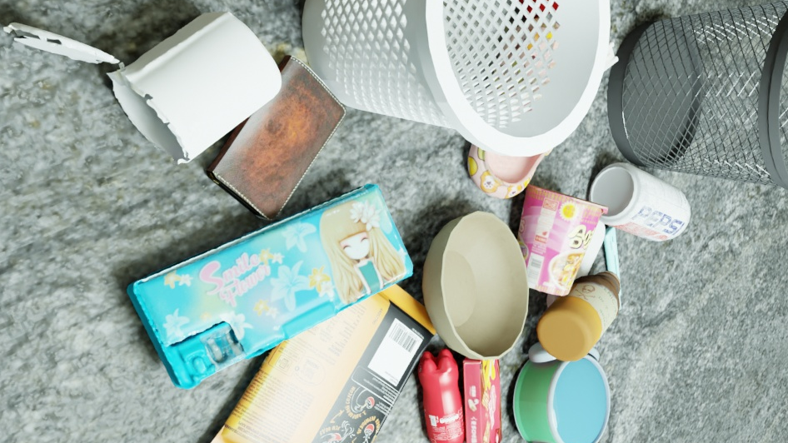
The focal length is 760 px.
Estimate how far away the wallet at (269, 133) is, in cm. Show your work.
Edge pixels: (320, 80), (236, 199)
Real size parallel to the image plane ≈ 12.3 cm
Size in pixels = sqrt((320 - 236)^2 + (199 - 80)^2) = 146 px
Distance from the camera = focal length * real size / size in pixels = 760 * 12.3 / 146 = 64.0 cm
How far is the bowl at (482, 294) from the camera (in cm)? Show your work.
Edge pixels: (475, 211), (475, 359)
Real size parallel to the image plane ≈ 15.4 cm
Size in pixels = 359 - 211 = 148 px
Distance from the camera = focal length * real size / size in pixels = 760 * 15.4 / 148 = 79.1 cm
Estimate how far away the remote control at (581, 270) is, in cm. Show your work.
Edge pixels: (605, 226), (549, 305)
Real size parallel to the image plane ≈ 12.1 cm
Size in pixels = sqrt((605 - 549)^2 + (305 - 226)^2) = 97 px
Distance from the camera = focal length * real size / size in pixels = 760 * 12.1 / 97 = 94.8 cm
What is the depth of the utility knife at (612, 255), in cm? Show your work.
Edge pixels: (612, 226), (616, 278)
Real size parallel to the image plane ≈ 7.0 cm
Size in pixels = sqrt((616 - 612)^2 + (278 - 226)^2) = 52 px
Distance from the camera = focal length * real size / size in pixels = 760 * 7.0 / 52 = 102.3 cm
